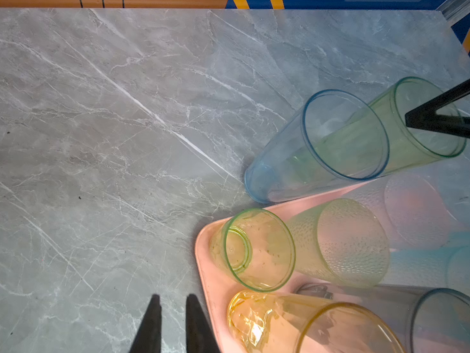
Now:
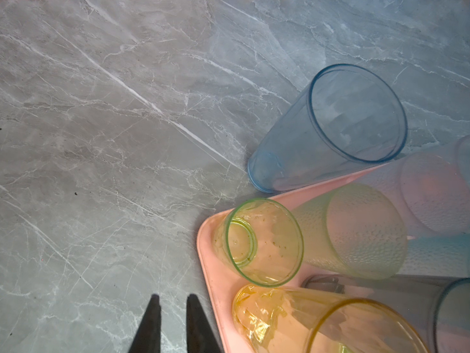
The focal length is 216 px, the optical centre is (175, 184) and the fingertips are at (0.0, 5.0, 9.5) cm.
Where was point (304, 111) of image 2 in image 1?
[298, 130]
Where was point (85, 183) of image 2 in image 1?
[88, 187]
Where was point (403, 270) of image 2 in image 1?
[387, 280]
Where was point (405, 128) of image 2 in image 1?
[388, 149]
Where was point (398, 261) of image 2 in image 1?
[381, 271]
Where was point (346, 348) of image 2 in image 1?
[333, 352]
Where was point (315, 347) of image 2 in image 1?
[304, 347]
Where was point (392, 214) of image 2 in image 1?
[376, 227]
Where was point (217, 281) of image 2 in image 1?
[213, 287]
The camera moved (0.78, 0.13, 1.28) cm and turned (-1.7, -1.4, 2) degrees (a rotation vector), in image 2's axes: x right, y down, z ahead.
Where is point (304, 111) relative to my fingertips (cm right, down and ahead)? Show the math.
In image 1: (298, 130)
Lens distortion: small
Corrected for the turn = (298, 130) rotated by (1.7, 1.4, -2) degrees = (304, 118)
Parallax in y = 118 − 111 = 7 px, too small to triangulate
Depth ≈ 16.6 cm
Right of the camera ≈ 9.9 cm
Down from the camera ≈ -5.2 cm
From the fingertips = (right, down, depth) − fingertips = (9.9, -5.2, 16.6) − (0.0, 5.0, 9.5) = (9.9, -10.2, 7.1) cm
If I closed now, would that point be between the fingertips? no
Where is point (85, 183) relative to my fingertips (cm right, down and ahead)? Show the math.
In image 1: (88, 187)
Lens distortion: small
Corrected for the turn = (88, 187) rotated by (1.7, 1.4, -2) degrees = (94, 184)
Parallax in x = 94 − 85 = 9 px, too small to triangulate
Depth ≈ 27.0 cm
Right of the camera = (x − centre x) × depth ÷ focal length = (85 − 175) × 27.0 ÷ 216 = -11.2 cm
Down from the camera = (y − centre y) × depth ÷ focal length = (183 − 184) × 27.0 ÷ 216 = -0.1 cm
From the fingertips = (right, down, depth) − fingertips = (-11.2, -0.1, 27.0) − (0.0, 5.0, 9.5) = (-11.2, -5.1, 17.5) cm
If I closed now, would that point be between the fingertips? no
